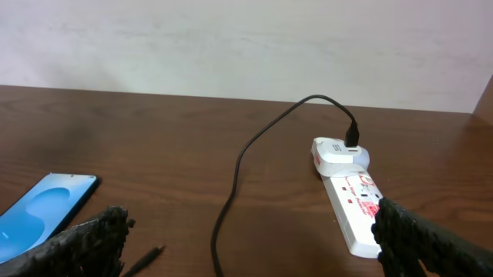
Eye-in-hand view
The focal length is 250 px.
**Estimate the left/right move needed to align the gripper with the phone.
A: 22.9cm right
B: 22.9cm left**
B

**Estimate the distance between the fingertips and the white adapter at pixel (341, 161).
A: 55.1cm
B: 27.9cm
C: 108.9cm**
B

